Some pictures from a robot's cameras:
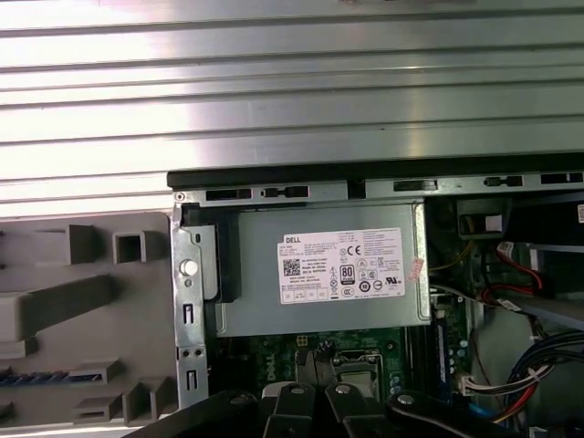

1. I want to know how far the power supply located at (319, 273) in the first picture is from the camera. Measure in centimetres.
22.3 cm
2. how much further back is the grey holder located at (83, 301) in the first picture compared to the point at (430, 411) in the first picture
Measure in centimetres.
22.2 cm
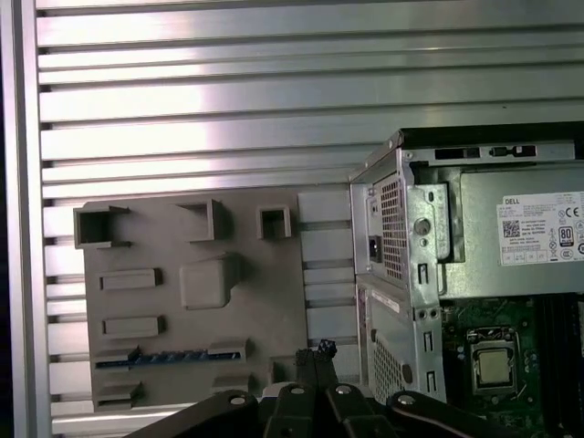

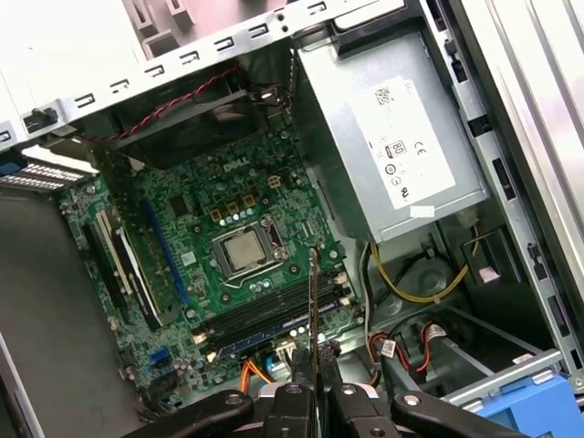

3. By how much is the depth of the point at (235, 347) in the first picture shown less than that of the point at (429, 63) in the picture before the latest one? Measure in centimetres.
8.4 cm
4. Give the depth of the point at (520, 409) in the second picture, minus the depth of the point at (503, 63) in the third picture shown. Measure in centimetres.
14.4 cm
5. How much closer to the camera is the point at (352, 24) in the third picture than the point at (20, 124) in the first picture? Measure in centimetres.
16.1 cm
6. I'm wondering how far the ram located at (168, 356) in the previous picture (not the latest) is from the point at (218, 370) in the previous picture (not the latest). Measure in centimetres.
5.0 cm
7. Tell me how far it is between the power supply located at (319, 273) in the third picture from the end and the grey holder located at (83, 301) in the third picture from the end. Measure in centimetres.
22.8 cm
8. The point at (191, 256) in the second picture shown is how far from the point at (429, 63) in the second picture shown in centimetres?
32.0 cm
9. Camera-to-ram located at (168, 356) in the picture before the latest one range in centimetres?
34.8 cm
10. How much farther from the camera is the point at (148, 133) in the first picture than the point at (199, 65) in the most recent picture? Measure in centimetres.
16.8 cm
